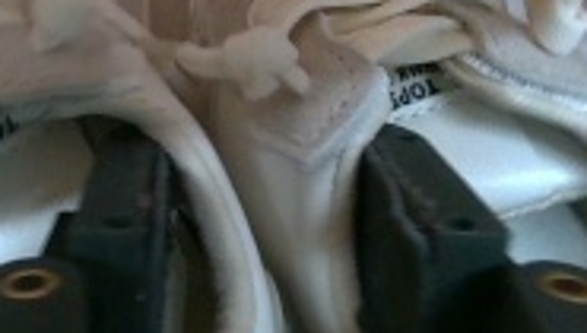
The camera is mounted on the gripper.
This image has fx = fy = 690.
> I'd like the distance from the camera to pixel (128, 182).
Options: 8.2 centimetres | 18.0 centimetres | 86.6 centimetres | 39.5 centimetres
8.2 centimetres
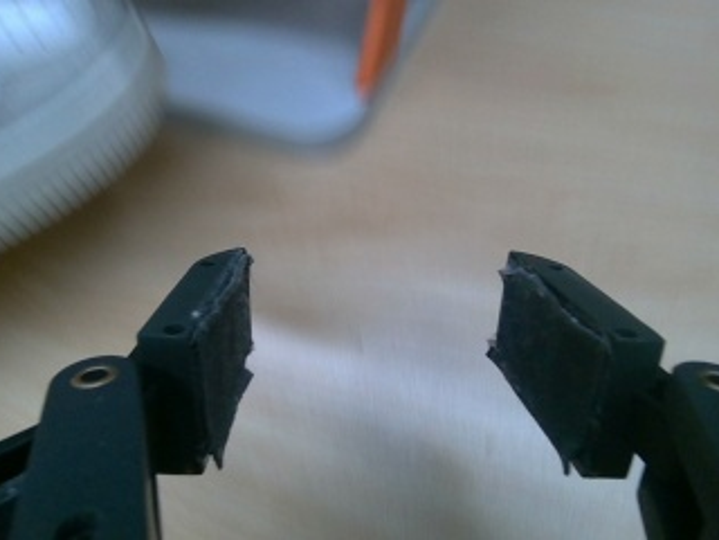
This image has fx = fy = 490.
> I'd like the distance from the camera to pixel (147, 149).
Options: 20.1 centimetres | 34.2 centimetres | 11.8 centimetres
20.1 centimetres
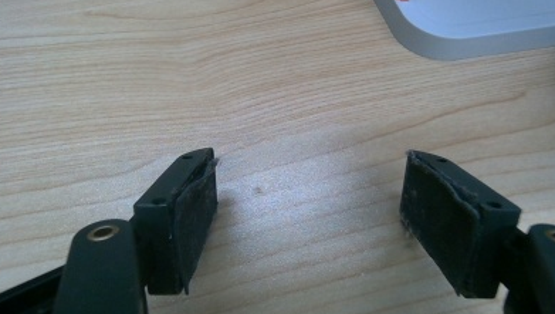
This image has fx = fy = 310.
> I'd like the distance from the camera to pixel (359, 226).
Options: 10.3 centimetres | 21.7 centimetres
10.3 centimetres
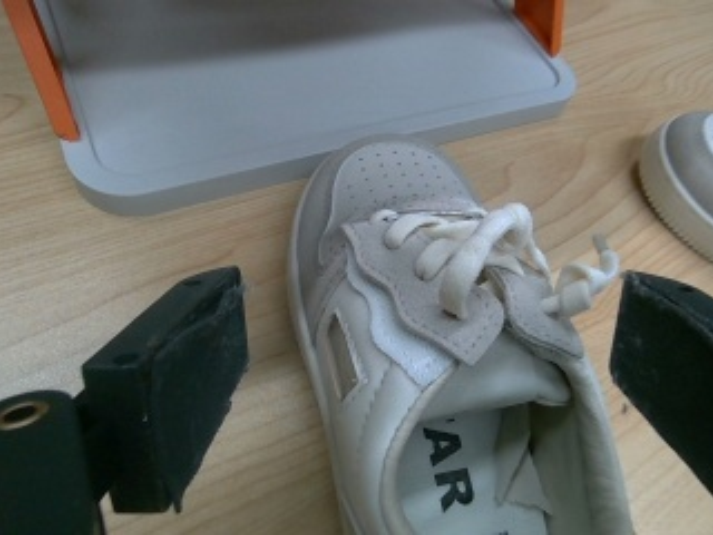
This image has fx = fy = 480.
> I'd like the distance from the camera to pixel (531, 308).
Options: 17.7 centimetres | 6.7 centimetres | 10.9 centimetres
10.9 centimetres
